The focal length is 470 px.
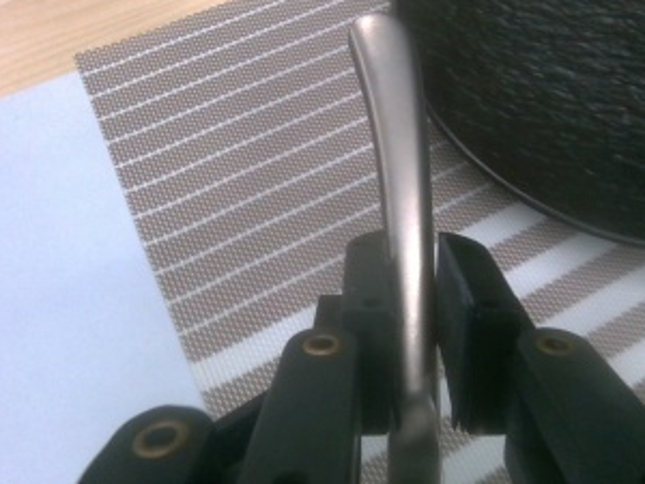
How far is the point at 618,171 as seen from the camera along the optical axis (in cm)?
16.8

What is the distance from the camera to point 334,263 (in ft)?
0.587

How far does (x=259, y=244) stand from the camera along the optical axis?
0.184 meters

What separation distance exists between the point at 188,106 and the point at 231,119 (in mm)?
20

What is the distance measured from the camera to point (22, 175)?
0.661 feet

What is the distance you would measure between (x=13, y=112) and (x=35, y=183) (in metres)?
0.037

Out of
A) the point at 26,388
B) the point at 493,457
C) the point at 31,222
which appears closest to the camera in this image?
the point at 493,457

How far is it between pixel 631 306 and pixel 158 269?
17.9 centimetres

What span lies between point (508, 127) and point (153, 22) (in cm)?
18.3

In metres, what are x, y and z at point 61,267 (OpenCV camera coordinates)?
(-0.099, 0.010, 0.187)

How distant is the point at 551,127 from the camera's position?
17.8 centimetres

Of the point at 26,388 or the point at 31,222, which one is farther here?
the point at 31,222

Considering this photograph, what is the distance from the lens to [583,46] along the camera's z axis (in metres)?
0.191

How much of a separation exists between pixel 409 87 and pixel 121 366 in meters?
0.141

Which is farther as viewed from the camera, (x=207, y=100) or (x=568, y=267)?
(x=207, y=100)

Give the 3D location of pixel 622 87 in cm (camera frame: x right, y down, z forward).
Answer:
(12.6, -6.5, 18.4)

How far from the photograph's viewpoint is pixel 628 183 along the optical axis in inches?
6.51

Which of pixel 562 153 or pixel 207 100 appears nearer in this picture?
pixel 562 153

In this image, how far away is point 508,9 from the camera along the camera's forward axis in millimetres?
199

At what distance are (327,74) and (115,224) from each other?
0.108 meters

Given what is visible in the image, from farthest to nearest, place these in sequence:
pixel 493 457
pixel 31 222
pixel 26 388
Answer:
1. pixel 31 222
2. pixel 26 388
3. pixel 493 457

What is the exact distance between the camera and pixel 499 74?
0.614 ft

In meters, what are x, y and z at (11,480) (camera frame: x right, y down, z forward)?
(-0.102, 0.079, 0.164)
